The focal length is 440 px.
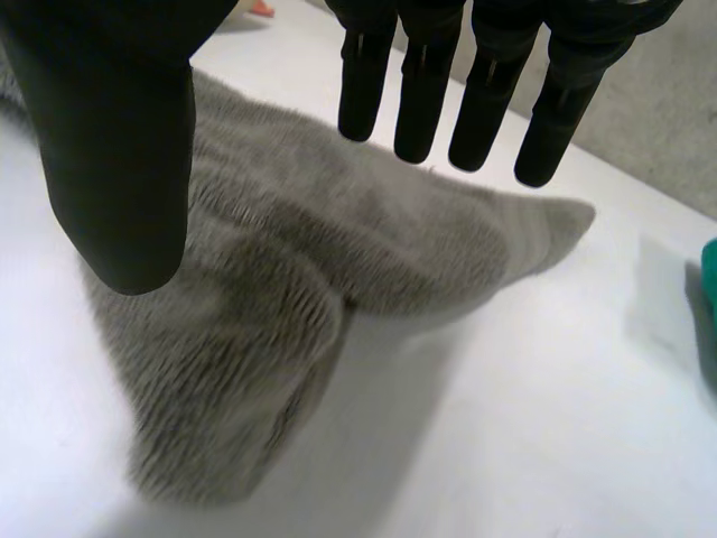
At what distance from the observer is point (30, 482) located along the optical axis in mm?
133

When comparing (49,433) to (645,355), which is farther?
(645,355)

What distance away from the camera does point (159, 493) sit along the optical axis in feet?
0.467

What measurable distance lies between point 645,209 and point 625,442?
0.395 m

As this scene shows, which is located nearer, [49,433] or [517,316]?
[49,433]

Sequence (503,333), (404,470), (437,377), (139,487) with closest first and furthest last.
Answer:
(139,487) < (404,470) < (437,377) < (503,333)

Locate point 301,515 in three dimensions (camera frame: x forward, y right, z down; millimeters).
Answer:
(151, -18, 86)

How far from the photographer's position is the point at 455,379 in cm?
21.9

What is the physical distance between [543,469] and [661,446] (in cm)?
8.7

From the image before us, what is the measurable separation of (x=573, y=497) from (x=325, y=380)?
0.121 metres

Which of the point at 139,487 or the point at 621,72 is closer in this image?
the point at 139,487

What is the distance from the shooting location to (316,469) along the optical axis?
0.538 ft

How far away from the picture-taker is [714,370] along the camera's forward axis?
0.304m

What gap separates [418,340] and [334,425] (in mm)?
69

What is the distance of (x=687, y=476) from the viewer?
22.5 cm

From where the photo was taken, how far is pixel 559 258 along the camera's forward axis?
0.345 meters

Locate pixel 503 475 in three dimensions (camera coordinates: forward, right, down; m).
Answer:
(0.188, 0.064, 0.090)

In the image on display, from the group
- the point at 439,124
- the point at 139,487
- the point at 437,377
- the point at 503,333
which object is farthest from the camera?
the point at 439,124

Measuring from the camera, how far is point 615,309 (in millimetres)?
319

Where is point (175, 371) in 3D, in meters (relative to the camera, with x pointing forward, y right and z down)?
(0.165, -0.067, 0.040)

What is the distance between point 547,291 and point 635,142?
43.2cm

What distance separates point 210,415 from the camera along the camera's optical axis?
0.160 m

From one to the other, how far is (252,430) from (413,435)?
6.9 centimetres
